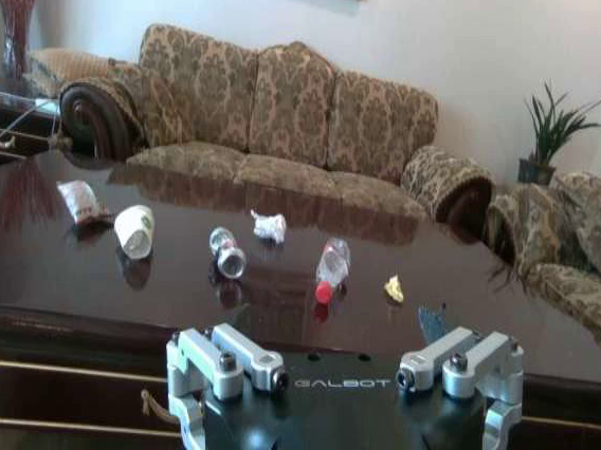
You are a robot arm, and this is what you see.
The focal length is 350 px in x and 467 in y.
The cup seen at (x=134, y=223) less wide than 4.8 cm?
A) Yes
B) No
Answer: B)
Find the distance between the cup seen at (x=134, y=223) and the camera.
A) 75 cm
B) 125 cm
Answer: A)
